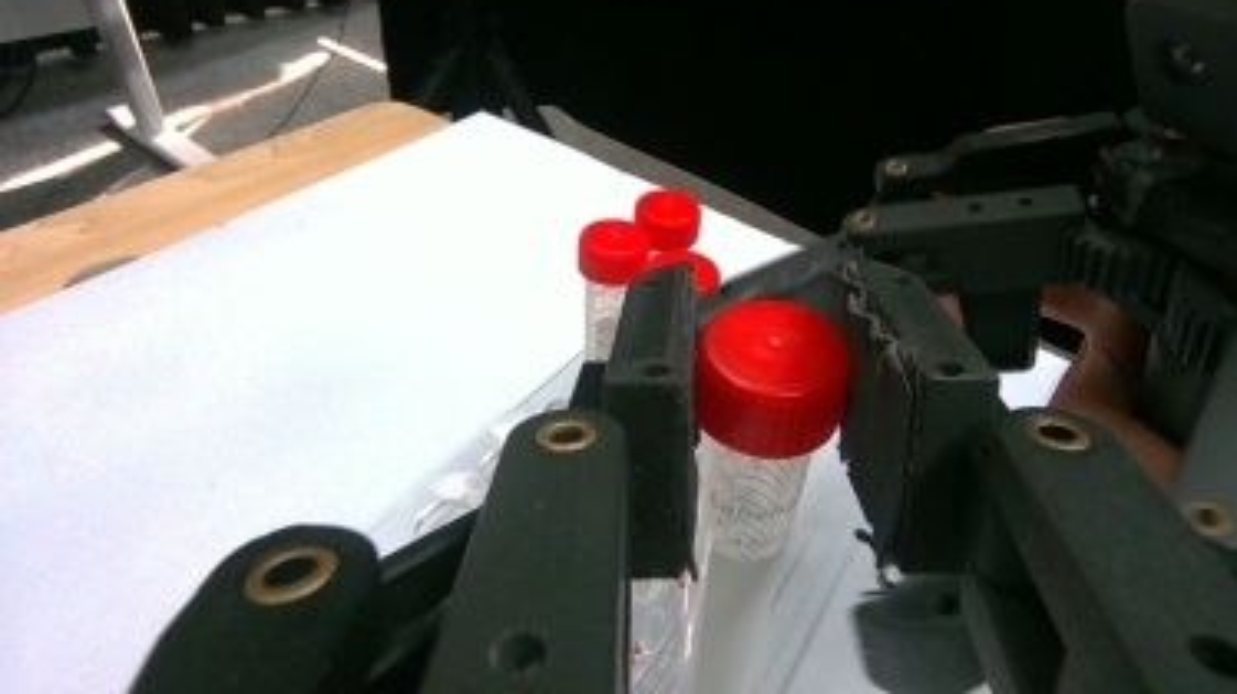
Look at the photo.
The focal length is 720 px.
If each object's y is its pixel distance from the top edge of the image, which is nearer zero, the red screw cap seen at (663, 209) or the bright red cap seen at (745, 388)?
1. the bright red cap
2. the red screw cap
-> 2. the red screw cap
Is the sign of range_to(the bright red cap seen at (745, 388)) minus range_to(the red screw cap seen at (663, 209)) positive or negative?
1. negative
2. positive
-> 1. negative
